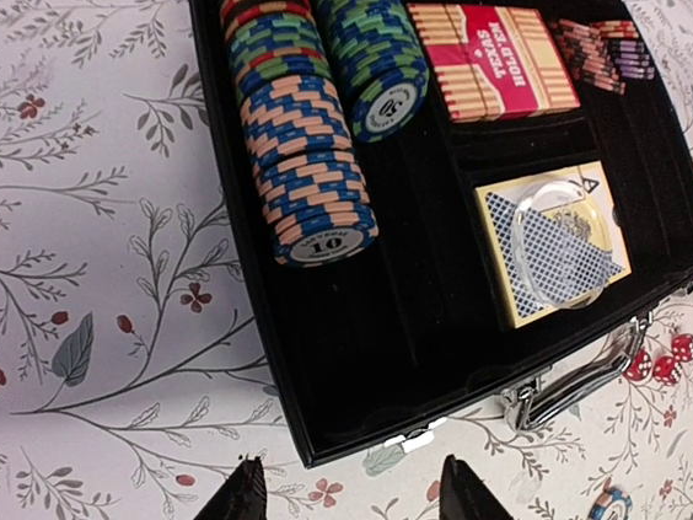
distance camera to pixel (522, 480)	19.3 centimeters.
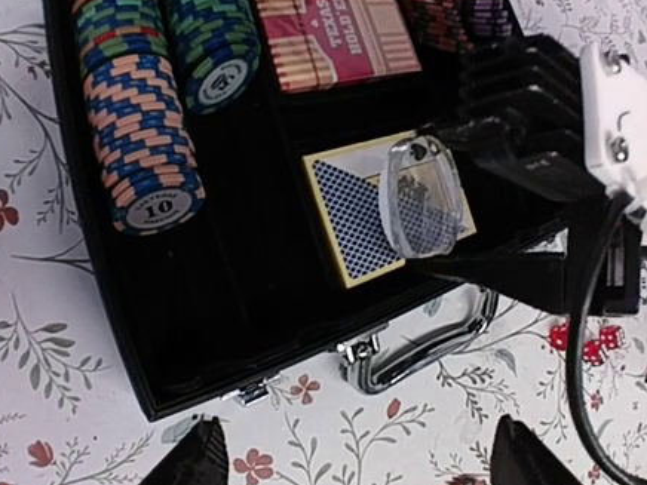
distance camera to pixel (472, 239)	27.5 centimeters.
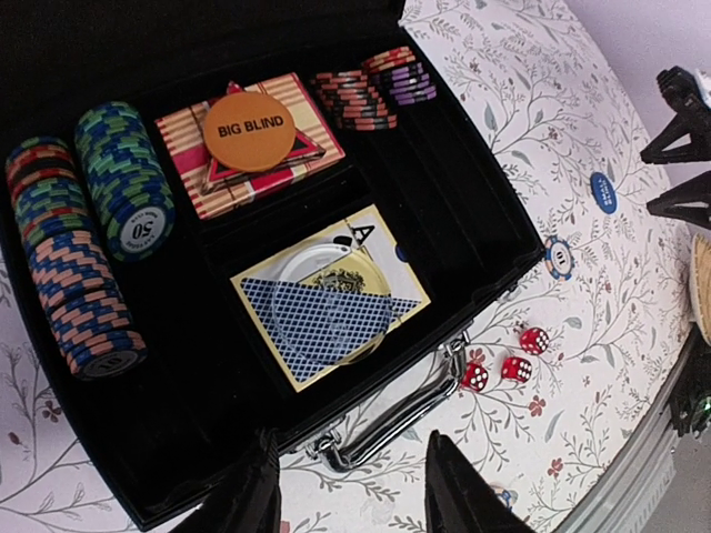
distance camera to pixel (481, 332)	24.9 centimeters.
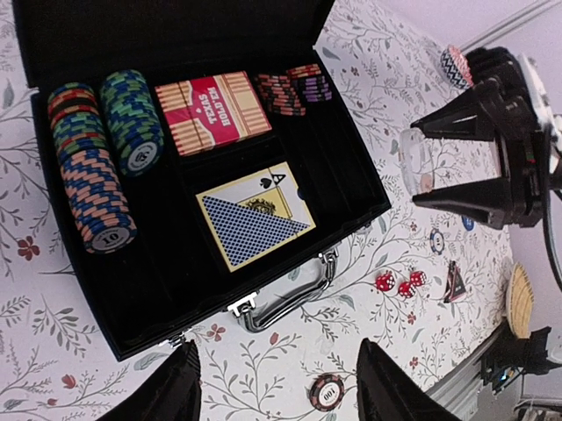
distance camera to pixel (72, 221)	16.8 centimeters.
